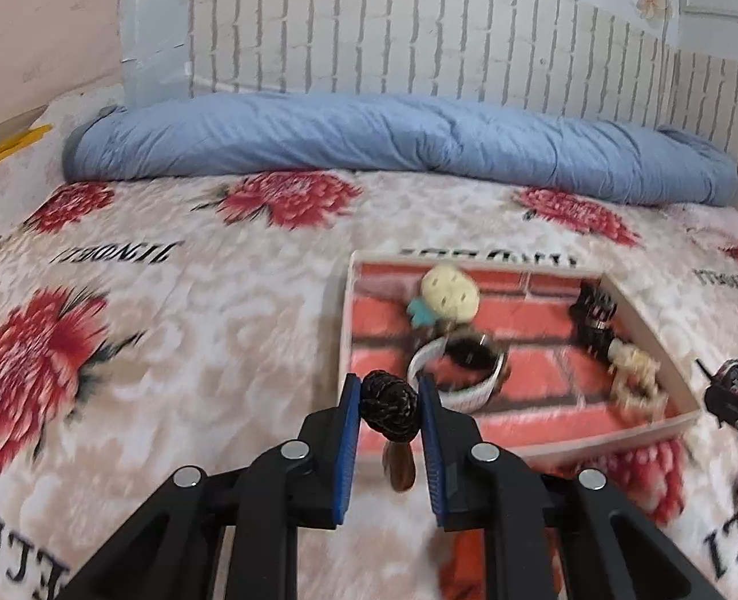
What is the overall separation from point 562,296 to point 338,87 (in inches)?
37.26

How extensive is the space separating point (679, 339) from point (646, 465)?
216 mm

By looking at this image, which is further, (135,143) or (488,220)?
(135,143)

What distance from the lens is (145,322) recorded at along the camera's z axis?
12.49 inches

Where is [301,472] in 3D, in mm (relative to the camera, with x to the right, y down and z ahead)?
(-16, 40, 74)

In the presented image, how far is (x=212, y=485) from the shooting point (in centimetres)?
6.8

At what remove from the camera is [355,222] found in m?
0.519

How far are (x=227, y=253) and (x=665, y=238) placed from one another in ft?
2.879

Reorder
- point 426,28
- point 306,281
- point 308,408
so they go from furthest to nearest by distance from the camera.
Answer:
1. point 426,28
2. point 306,281
3. point 308,408

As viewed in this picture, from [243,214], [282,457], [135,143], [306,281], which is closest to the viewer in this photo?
[282,457]

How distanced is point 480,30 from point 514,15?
139 millimetres

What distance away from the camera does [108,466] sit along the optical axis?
0.190 meters

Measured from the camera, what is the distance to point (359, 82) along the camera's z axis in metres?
0.964

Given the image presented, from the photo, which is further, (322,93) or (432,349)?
(322,93)

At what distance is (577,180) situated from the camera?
69.7 centimetres

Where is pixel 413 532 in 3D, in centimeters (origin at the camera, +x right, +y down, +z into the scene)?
(2.6, 14.5, 18.5)

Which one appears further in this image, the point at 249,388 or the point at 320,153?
the point at 320,153

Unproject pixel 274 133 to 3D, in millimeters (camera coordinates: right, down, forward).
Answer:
(-201, -346, 665)

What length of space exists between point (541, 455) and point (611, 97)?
4.516 ft

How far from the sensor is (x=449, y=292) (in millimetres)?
323

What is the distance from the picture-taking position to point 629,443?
0.687 feet

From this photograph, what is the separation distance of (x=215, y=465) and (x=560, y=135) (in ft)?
3.052

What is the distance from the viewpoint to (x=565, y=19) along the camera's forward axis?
773 millimetres
